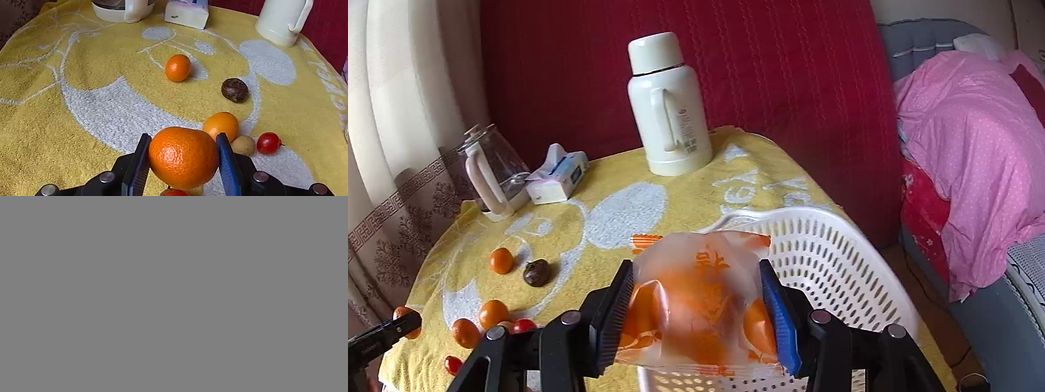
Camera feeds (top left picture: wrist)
- width of the small tangerine at <178, 67> (cm): 3.8
- the dark wrinkled fruit at <235, 90> depth value (cm): 27.8
- camera-nearest of the large orange at <183, 158> and the tissue box at <187, 8>: large orange
